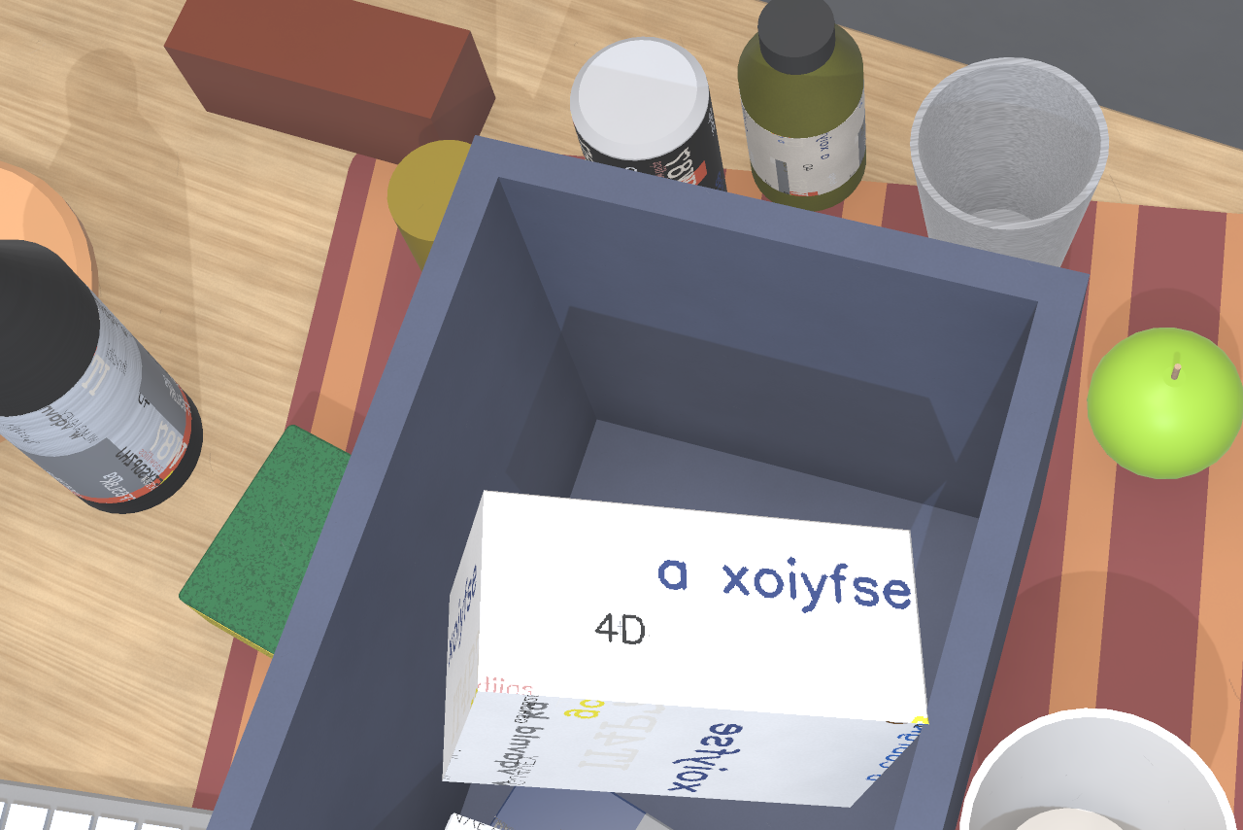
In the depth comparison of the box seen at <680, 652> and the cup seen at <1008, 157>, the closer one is the box.
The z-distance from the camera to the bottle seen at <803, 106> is 76.5 cm.
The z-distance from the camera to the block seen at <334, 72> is 83.2 cm.
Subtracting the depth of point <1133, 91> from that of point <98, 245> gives -46.9 cm.
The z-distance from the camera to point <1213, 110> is 133.3 cm.
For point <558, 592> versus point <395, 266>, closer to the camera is point <558, 592>.
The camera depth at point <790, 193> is 82.7 cm.
